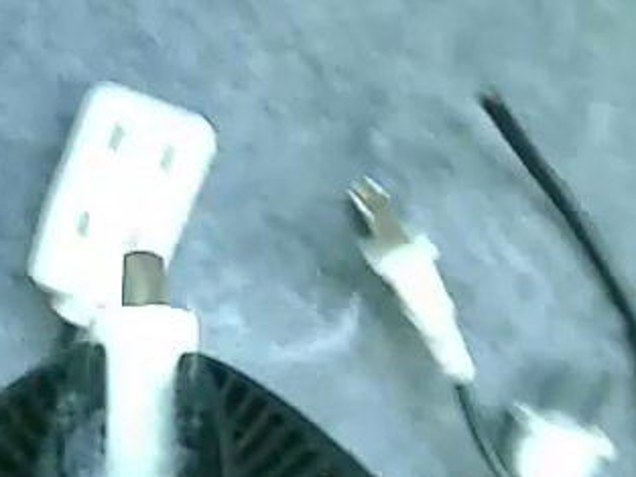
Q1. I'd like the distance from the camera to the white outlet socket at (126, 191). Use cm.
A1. The white outlet socket at (126, 191) has a depth from the camera of 21 centimeters.

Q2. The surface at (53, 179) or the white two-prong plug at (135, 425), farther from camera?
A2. Comparing the white two-prong plug at (135, 425) and the surface at (53, 179), the more distant object is the surface at (53, 179).

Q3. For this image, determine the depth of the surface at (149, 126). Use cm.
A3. The distance between the lens and the surface at (149, 126) is 20 centimeters.

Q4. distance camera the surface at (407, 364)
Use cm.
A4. The photo places the surface at (407, 364) at a depth of 24 centimeters.

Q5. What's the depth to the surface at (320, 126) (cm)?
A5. From the lens, the surface at (320, 126) is about 23 centimeters away.

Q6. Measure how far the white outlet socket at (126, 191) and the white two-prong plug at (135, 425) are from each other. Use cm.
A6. The straight-line distance between the white outlet socket at (126, 191) and the white two-prong plug at (135, 425) is 9 centimeters.

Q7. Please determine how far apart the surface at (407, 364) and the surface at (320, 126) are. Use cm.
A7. The direct distance between the surface at (407, 364) and the surface at (320, 126) works out to 7 centimeters.

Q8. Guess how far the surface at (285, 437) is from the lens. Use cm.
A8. Looking through the camera, the surface at (285, 437) is about 11 centimeters away.

